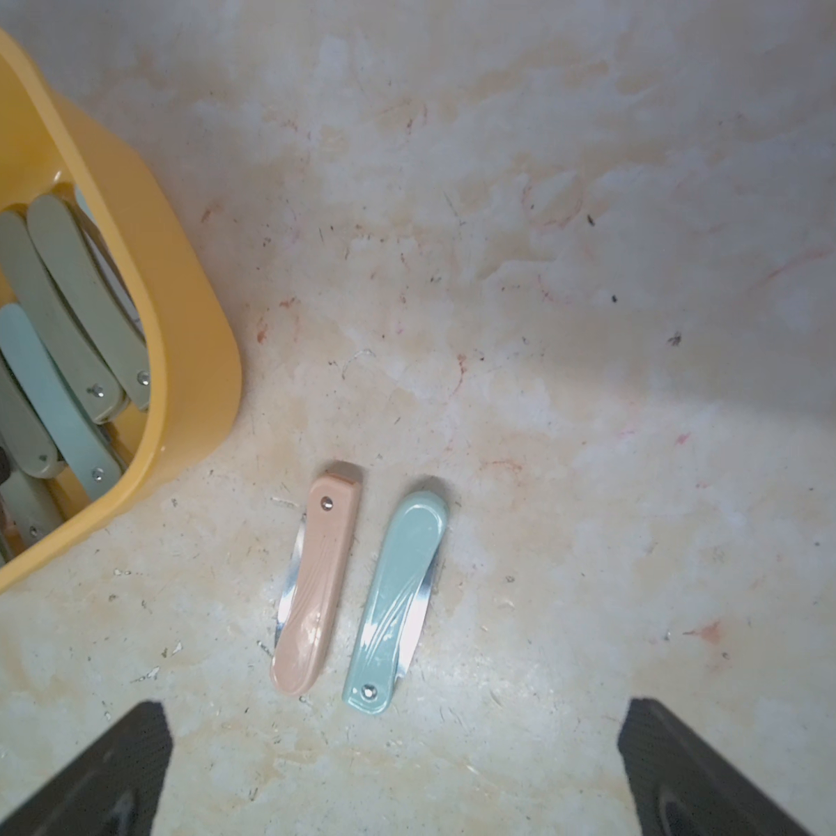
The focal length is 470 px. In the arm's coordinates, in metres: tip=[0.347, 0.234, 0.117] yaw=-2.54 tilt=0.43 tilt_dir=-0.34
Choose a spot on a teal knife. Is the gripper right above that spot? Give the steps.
Teal knife: pixel (406, 567)
Going straight down, the gripper lands at: (468, 542)
Gap right in the image ≈ -0.023 m
Gap up in the image ≈ -0.009 m
Image right, in the arm's axes = (cos(yaw), sin(yaw)) = (cos(-2.54), sin(-2.54)) = (-0.824, -0.566)
Image up, in the arm's axes = (-sin(yaw), cos(yaw)) = (0.566, -0.824)
Move = gap right · image right + gap up · image up = -0.023 · (-0.824, -0.566) + (-0.009) · (0.566, -0.824) = (0.014, 0.020) m
Target = tip + move = (0.347, 0.234) + (0.014, 0.020) = (0.361, 0.254) m
Distance to move = √(0.014² + 0.020²) = 0.024 m
Lined up (within 0.02 m)? 0.024 ≥ 0.02, so no
